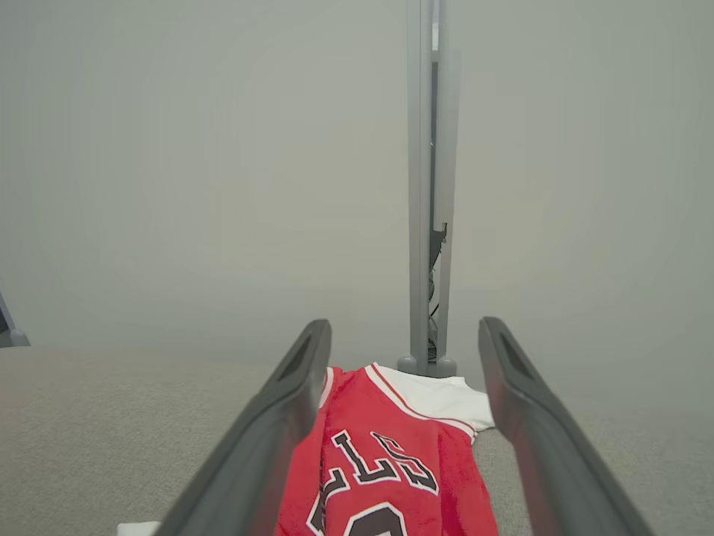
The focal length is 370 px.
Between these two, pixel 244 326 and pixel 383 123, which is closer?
pixel 383 123

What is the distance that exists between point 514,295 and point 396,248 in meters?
0.219

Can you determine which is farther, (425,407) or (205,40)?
(205,40)

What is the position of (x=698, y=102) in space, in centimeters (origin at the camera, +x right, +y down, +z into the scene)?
(45.6, -22.5, 45.0)

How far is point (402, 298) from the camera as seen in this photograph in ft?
2.180

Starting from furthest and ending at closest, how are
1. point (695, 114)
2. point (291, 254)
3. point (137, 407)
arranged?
point (291, 254) → point (695, 114) → point (137, 407)

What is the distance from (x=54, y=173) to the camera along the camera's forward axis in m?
0.770

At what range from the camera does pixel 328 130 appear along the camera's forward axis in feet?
2.022

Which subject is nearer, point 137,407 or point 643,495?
point 643,495

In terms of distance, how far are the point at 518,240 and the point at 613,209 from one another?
0.468 ft

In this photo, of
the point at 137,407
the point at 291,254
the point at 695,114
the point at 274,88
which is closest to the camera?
the point at 137,407

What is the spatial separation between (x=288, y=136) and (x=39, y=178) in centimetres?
52.9

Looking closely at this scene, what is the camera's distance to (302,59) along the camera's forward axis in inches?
23.49

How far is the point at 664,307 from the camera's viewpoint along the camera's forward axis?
52.7 cm

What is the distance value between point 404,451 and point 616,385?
1.761ft

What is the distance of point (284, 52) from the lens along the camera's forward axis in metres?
0.600

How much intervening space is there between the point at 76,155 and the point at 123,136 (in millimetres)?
115

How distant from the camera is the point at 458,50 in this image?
1.762 feet

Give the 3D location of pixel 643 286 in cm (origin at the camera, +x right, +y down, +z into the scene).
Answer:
(45.2, 2.7, 53.0)

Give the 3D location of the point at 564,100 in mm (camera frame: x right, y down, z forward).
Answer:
(292, -238, 506)

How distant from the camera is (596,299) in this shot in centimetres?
56.1

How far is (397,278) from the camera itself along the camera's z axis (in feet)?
2.154

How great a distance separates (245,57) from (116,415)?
53.4 cm
